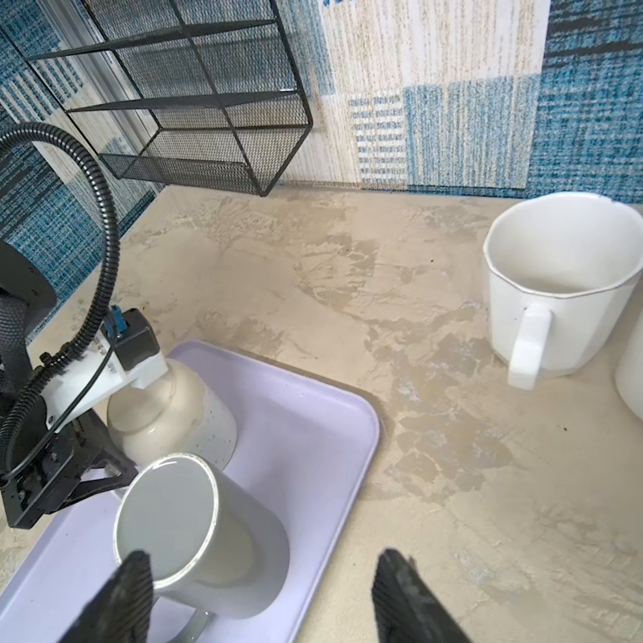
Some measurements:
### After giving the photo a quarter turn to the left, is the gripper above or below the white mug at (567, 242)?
Below

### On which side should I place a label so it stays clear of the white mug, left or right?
Left

